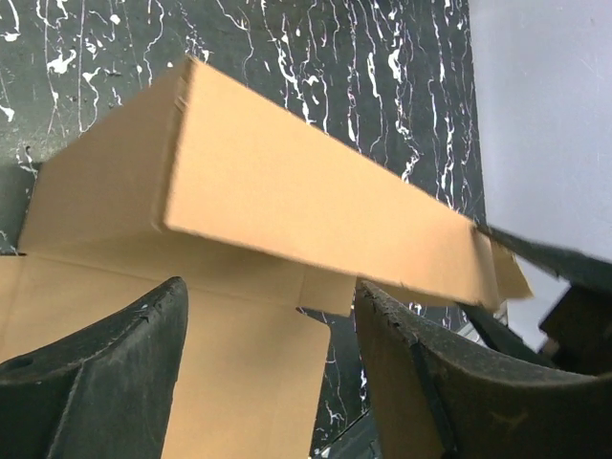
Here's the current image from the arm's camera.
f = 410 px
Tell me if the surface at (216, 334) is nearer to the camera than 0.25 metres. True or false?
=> False
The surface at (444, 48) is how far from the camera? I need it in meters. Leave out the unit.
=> 0.631
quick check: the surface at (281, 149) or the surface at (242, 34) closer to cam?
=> surface at (281, 149)
